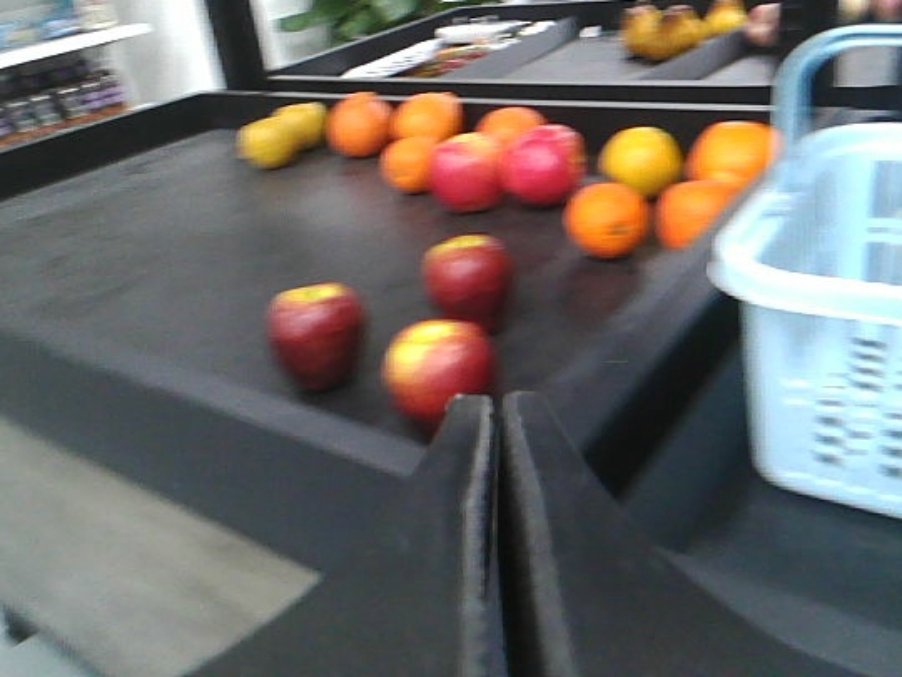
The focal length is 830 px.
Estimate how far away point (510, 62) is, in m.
1.711
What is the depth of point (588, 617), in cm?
6.6
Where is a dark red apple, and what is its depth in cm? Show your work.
Pixel: (318, 321)
Edge pixels: (316, 285), (316, 390)
Size in the image = 390 - 285 = 105 px
Physical size ≈ 8.1 cm
Distance from the camera = focal length × physical size / size in the image = 830 × 8.1 / 105 = 64.0 cm
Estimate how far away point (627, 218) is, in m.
0.784
